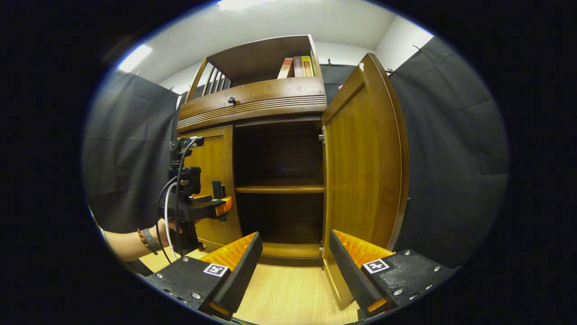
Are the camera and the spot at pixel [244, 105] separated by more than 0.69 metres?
nope
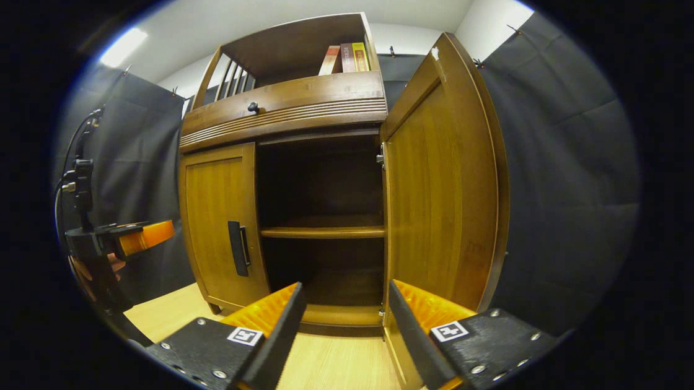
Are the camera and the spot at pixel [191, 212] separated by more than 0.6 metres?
nope
